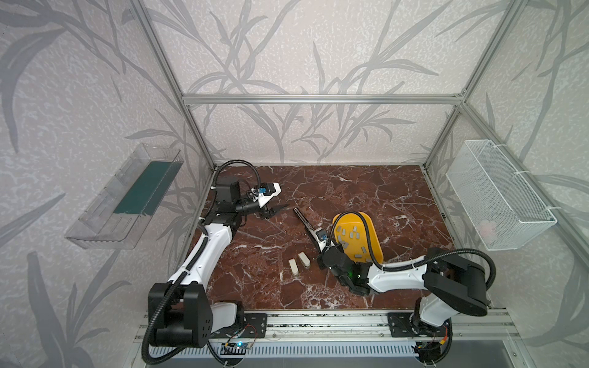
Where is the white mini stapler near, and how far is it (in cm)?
(292, 262), 86.6 cm
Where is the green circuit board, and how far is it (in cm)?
(227, 349), 74.2 cm
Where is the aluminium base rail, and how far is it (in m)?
(281, 326), 0.768 m
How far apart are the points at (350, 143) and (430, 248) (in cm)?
77.2
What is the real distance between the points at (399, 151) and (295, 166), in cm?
56.8
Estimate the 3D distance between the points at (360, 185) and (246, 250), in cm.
62.6
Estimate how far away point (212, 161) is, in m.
1.230
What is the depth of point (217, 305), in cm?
57.5
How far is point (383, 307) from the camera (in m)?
0.796
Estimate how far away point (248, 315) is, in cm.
76.8
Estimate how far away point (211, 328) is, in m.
0.459
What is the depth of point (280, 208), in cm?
72.6
